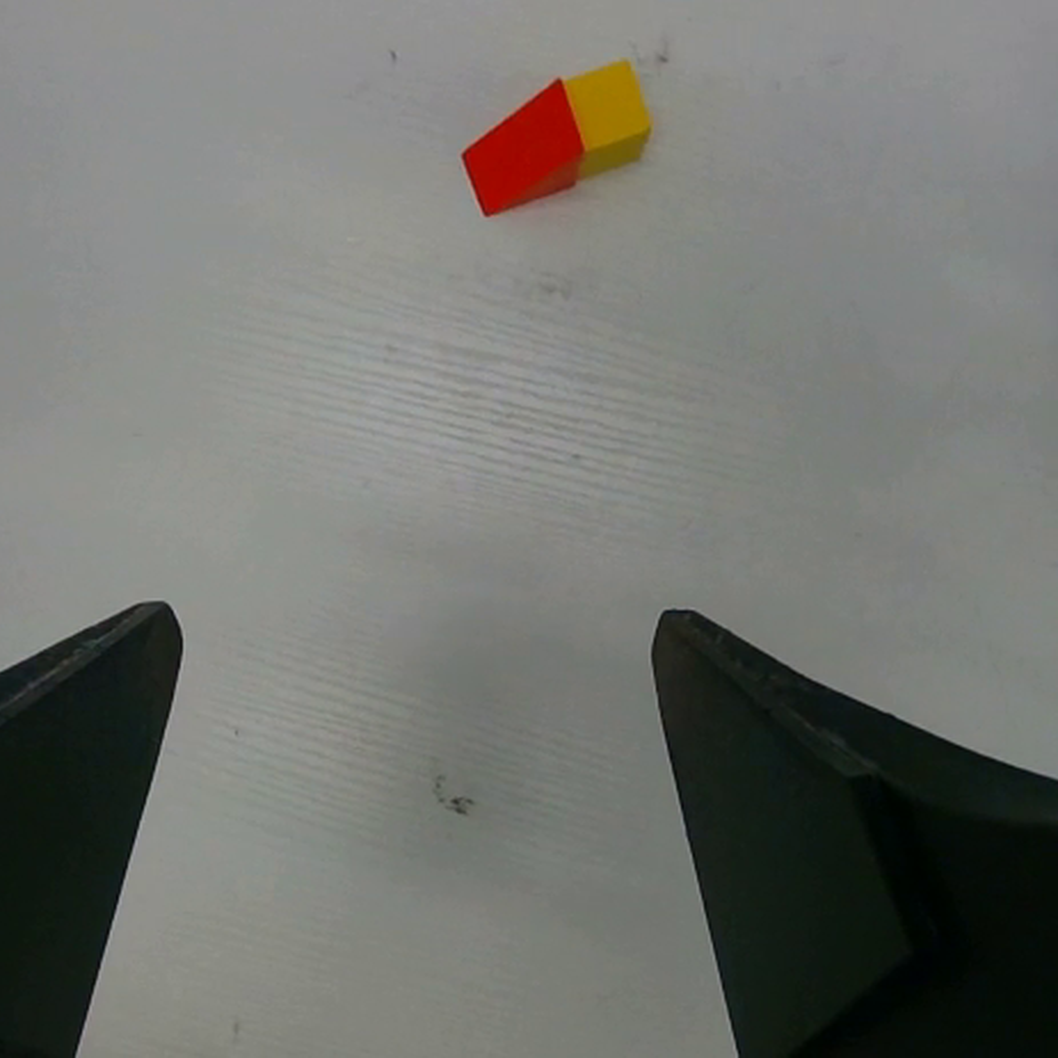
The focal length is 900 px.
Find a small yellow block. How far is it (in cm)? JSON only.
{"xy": [606, 99], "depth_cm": 28.9}
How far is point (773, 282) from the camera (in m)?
0.311
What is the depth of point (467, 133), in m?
0.315
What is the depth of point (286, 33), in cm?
31.8
